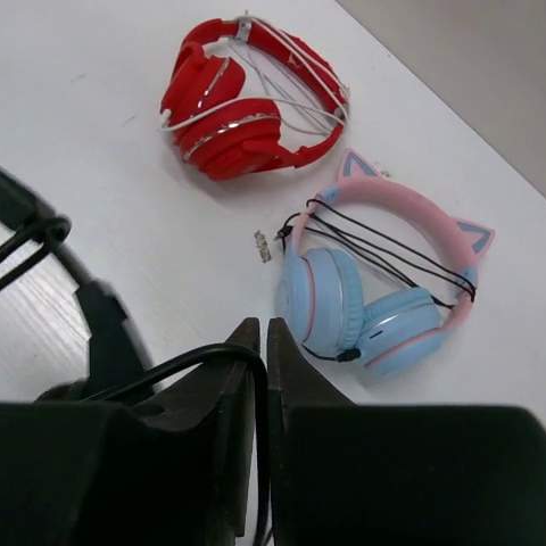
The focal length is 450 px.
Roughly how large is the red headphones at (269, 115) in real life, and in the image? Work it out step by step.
Actual size ≈ 15.7 cm
Endpoints: (174, 68), (331, 146)
Size in pixels = √((331 − 174)² + (146 − 68)²) = 175 px
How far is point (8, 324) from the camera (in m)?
0.335
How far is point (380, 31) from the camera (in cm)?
53.8
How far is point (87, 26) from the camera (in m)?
0.442
